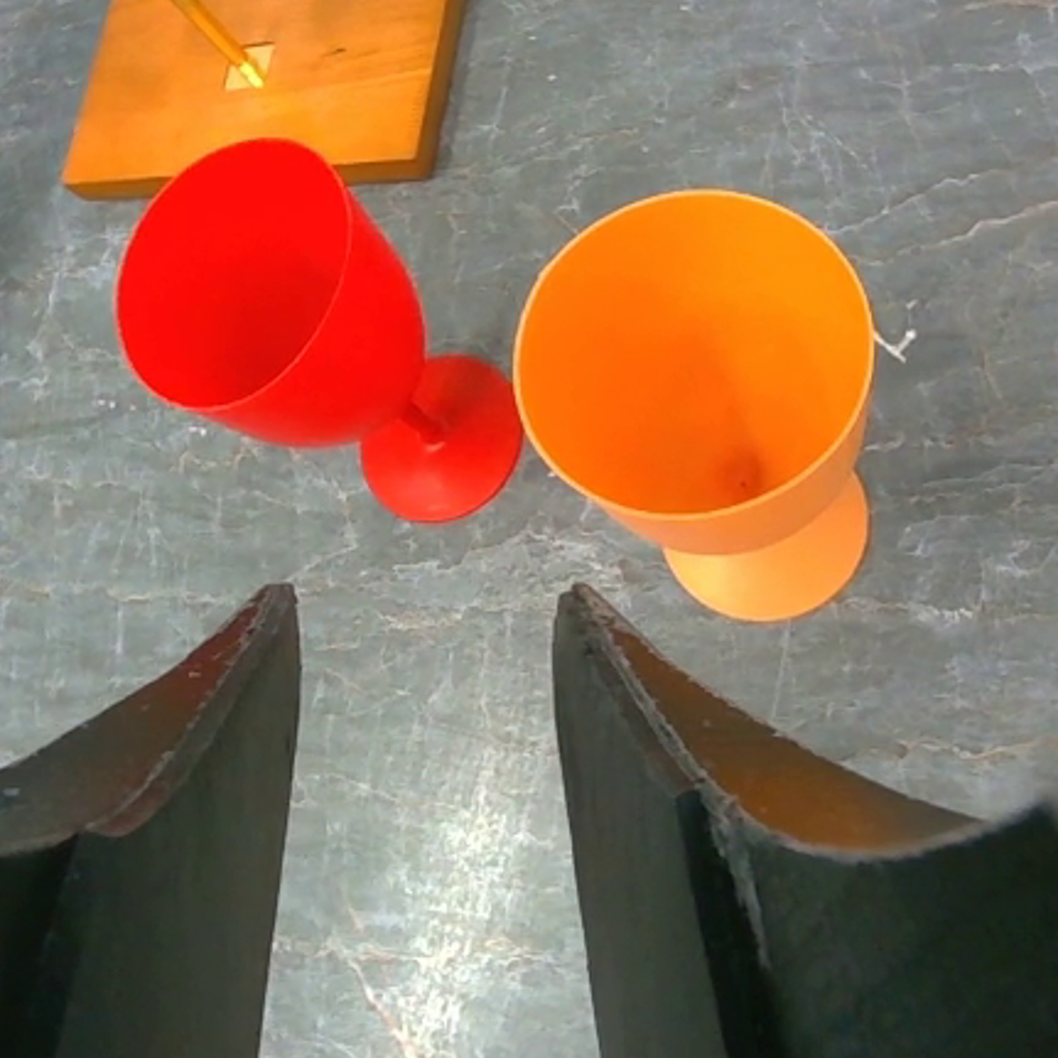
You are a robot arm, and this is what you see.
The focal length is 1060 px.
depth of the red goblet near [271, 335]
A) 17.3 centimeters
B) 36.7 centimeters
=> B
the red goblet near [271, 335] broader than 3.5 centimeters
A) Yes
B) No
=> A
